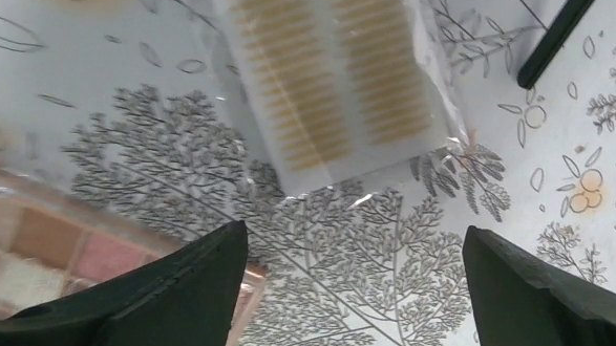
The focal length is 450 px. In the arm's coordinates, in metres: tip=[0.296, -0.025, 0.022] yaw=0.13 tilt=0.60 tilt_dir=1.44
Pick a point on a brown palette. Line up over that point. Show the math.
Brown palette: pixel (21, 239)
Where the gripper would land: (345, 222)
Error right in the image ≈ -0.106 m
Error up in the image ≈ 0.002 m
Image right, in the arm's axes = (cos(yaw), sin(yaw)) = (cos(0.13), sin(0.13)) = (0.992, 0.130)
Image up, in the arm's axes = (-sin(yaw), cos(yaw)) = (-0.130, 0.992)
Move = error right · image right + error up · image up = -0.106 · (0.992, 0.130) + 0.002 · (-0.130, 0.992) = (-0.105, -0.012) m
Goal = tip + move = (0.296, -0.025) + (-0.105, -0.012) = (0.191, -0.037) m
Distance to move = √((-0.105)² + (-0.012)²) = 0.106 m
Lined up before moving (within 0.02 m)? 0.106 ≥ 0.02, so no
